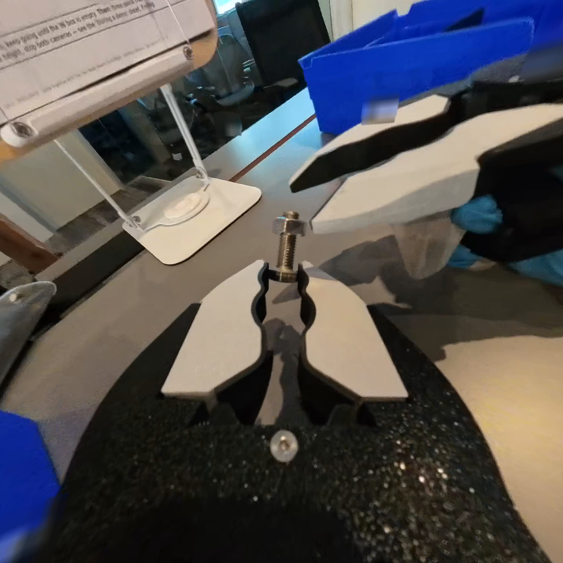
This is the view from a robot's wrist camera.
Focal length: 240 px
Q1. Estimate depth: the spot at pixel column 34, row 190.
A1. Its depth is about 2609 mm.

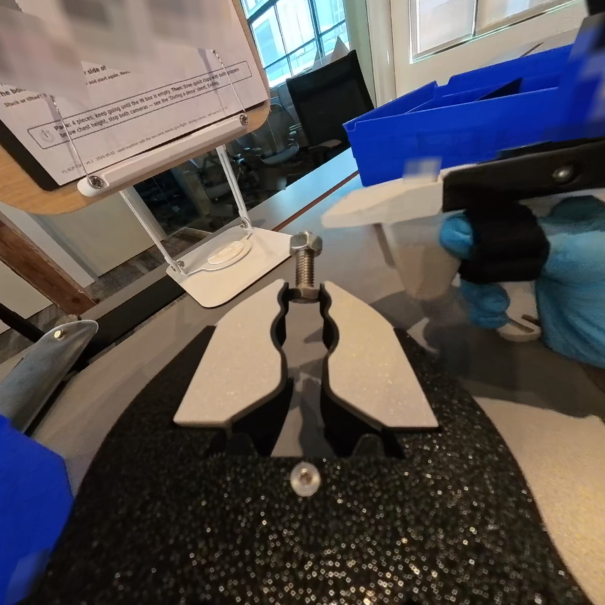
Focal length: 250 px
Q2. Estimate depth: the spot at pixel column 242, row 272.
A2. Its depth is about 350 mm.

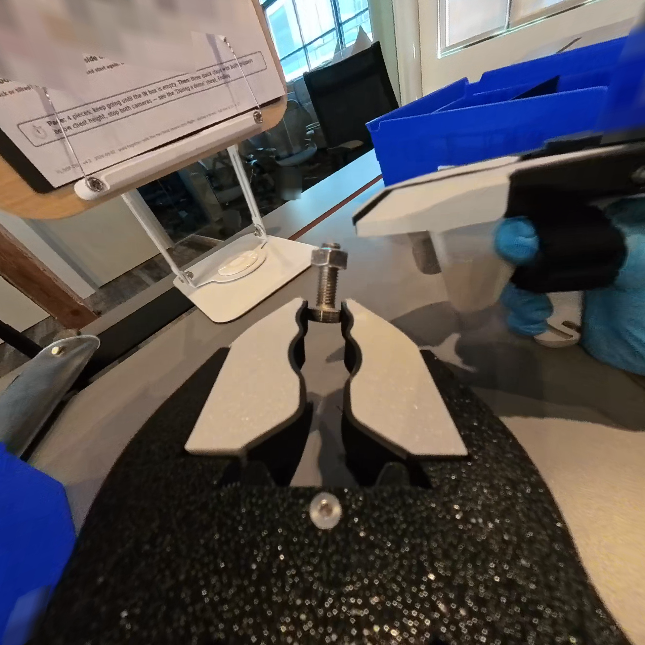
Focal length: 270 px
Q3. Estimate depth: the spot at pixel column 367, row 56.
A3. Its depth is about 1351 mm.

